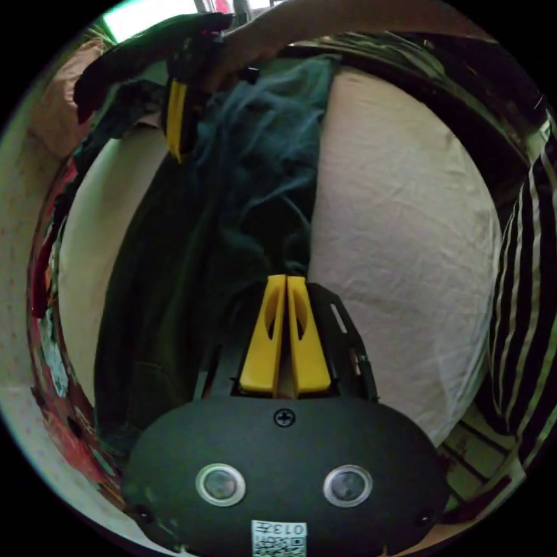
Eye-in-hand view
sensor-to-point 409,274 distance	0.21m
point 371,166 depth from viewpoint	0.23m
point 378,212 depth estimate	0.22m
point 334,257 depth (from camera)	0.22m
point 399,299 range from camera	0.20m
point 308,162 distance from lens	0.21m
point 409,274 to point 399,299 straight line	0.04m
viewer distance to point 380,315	0.21m
